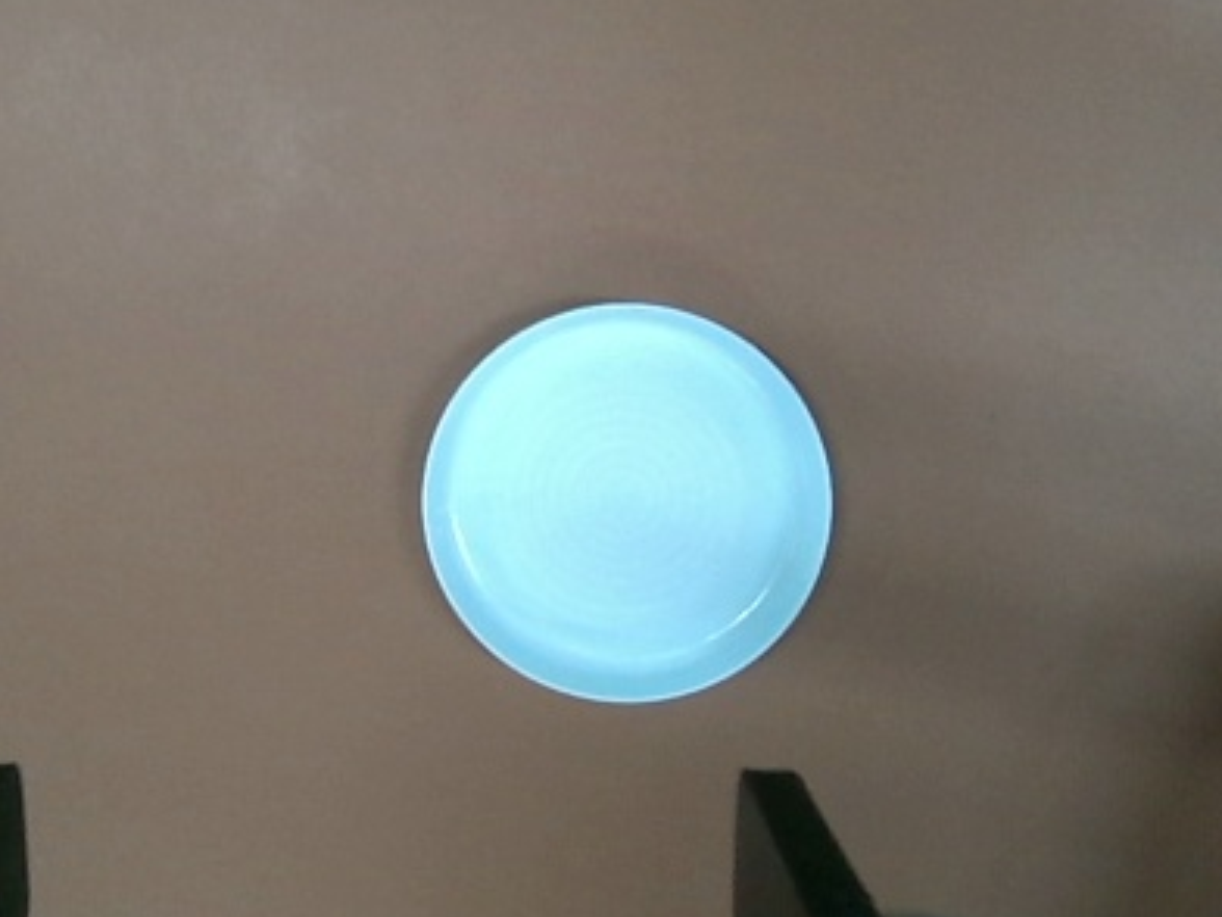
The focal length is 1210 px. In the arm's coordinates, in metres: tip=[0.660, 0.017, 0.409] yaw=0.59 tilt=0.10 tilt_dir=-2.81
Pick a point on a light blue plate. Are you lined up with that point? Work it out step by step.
Light blue plate: pixel (628, 485)
Going straight down, the gripper lands at: (519, 458)
Error right in the image ≈ 0.052 m
Error up in the image ≈ -0.013 m
Image right, in the arm's axes = (cos(yaw), sin(yaw)) = (cos(0.59), sin(0.59)) = (0.831, 0.556)
Image up, in the arm's axes = (-sin(yaw), cos(yaw)) = (-0.556, 0.831)
Move = error right × image right + error up × image up = 0.052 × (0.831, 0.556) + (-0.013) × (-0.556, 0.831) = (0.050, 0.018) m
Target = tip + move = (0.660, 0.017) + (0.050, 0.018) = (0.710, 0.035) m
Distance to move = √(0.050² + 0.018²) = 0.053 m
Lined up (within 0.02 m)? 0.053 ≥ 0.02, so no
